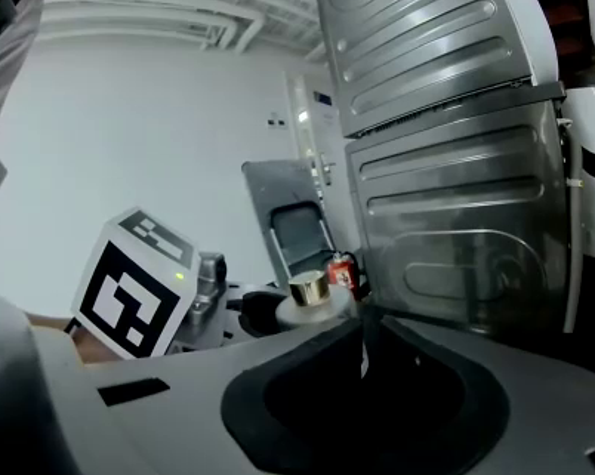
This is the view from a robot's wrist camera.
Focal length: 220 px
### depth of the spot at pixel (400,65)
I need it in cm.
36.2 centimetres

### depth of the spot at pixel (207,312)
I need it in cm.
15.0 centimetres

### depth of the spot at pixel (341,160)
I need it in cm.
230.1 centimetres

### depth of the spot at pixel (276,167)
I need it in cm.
182.8 centimetres

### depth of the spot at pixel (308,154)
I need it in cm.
213.1 centimetres

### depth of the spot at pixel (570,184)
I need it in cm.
18.2 centimetres

